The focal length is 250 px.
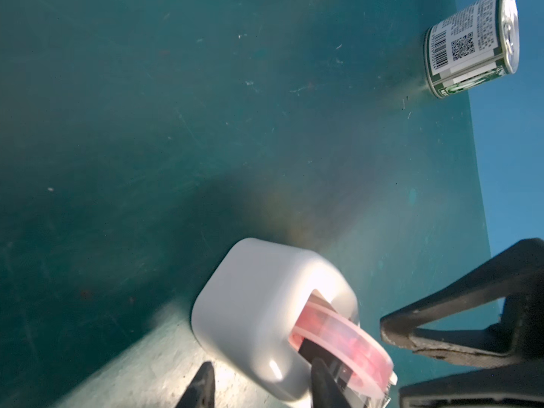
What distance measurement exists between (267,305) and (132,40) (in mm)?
111

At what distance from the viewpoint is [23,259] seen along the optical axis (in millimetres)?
80

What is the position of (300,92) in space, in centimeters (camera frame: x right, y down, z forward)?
(1.7, -6.4, 15.7)

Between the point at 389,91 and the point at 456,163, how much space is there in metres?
0.167

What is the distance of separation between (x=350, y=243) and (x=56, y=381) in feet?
0.559

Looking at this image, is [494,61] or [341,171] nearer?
[341,171]

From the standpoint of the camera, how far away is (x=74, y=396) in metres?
0.087

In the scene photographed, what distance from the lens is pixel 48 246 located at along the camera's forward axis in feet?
0.274

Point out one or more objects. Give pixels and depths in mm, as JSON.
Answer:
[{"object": "silver can", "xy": [472, 39], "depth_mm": 239}, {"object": "pink roll", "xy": [336, 340], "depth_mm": 96}]

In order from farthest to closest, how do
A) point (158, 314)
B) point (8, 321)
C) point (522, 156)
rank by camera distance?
point (522, 156)
point (158, 314)
point (8, 321)

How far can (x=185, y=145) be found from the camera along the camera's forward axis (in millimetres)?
113

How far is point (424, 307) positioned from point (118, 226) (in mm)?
160

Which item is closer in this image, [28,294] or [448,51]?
[28,294]

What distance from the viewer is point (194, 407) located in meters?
0.067

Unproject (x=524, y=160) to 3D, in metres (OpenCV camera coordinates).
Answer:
(0.354, -0.058, 0.367)

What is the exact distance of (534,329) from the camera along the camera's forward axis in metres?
0.122

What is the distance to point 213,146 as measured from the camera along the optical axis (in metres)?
0.121

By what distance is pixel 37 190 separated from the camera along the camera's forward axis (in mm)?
82
